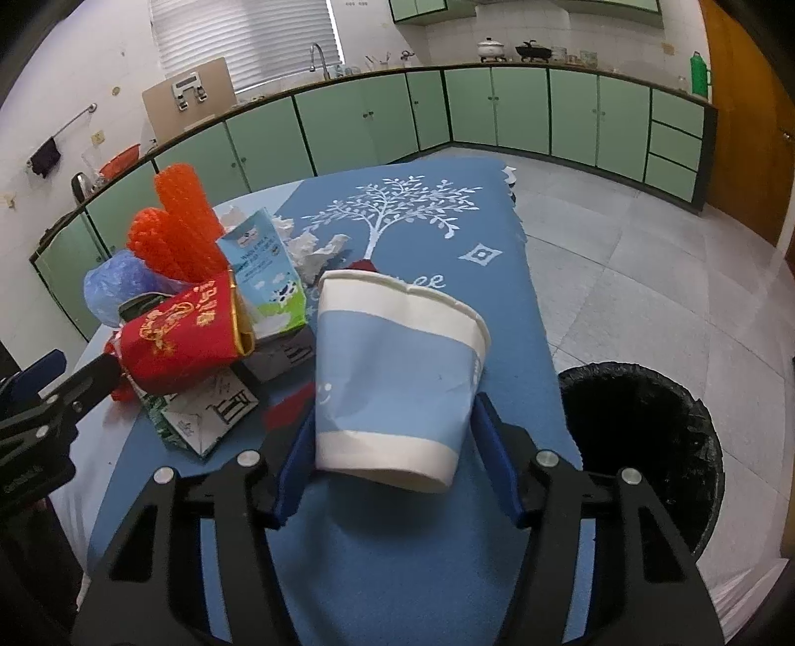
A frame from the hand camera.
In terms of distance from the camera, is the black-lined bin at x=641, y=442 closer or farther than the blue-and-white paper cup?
farther
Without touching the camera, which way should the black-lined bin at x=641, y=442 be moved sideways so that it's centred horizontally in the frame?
left
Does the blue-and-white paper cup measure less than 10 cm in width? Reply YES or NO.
YES
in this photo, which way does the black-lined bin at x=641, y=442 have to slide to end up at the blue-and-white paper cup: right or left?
left
